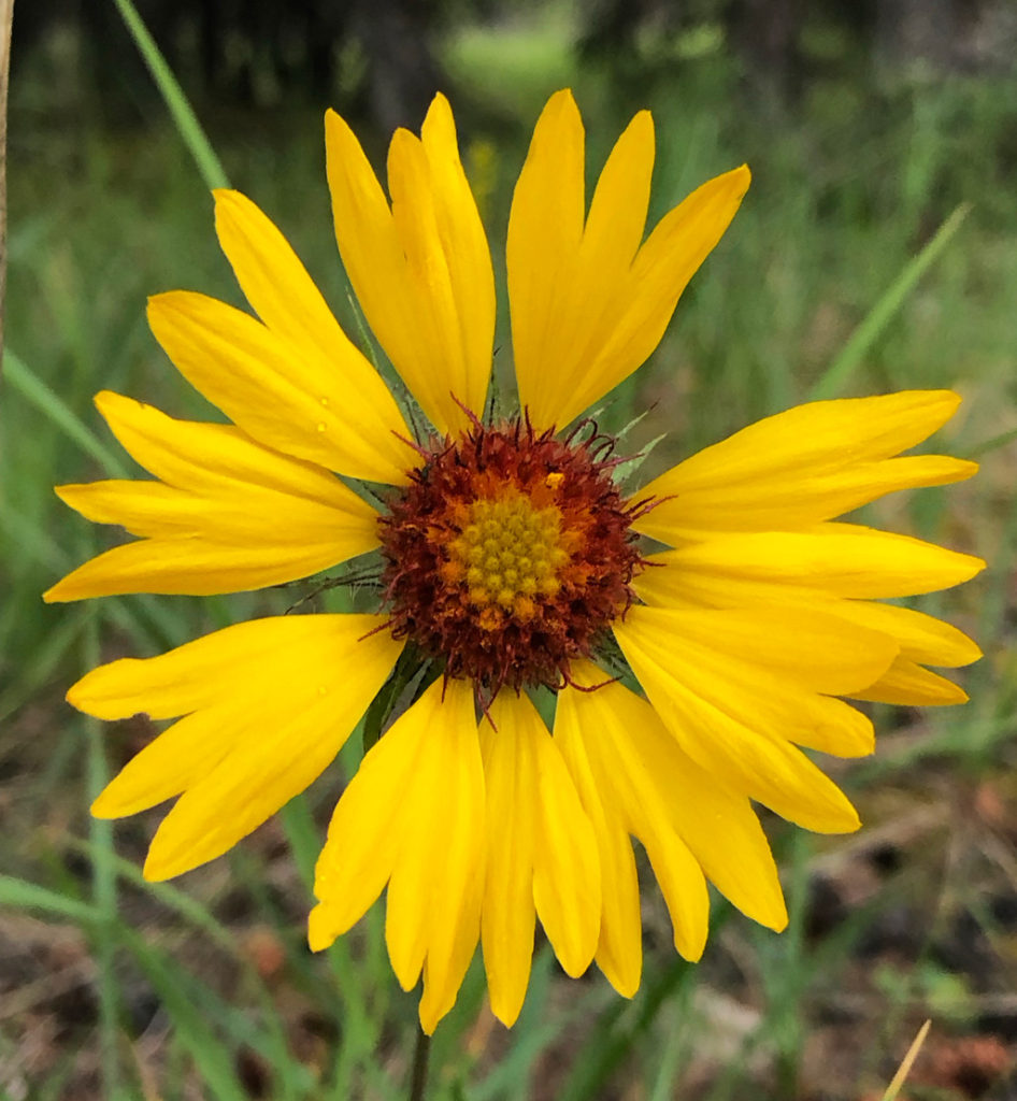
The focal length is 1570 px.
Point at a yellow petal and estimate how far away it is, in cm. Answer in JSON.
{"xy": [806, 563], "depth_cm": 12.8}
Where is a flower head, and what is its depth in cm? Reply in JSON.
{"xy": [502, 574], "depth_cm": 13.5}
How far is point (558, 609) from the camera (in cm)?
13.7
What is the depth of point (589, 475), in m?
0.140
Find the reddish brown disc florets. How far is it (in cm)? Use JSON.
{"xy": [510, 556], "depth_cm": 13.6}
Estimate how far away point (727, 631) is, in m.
0.130
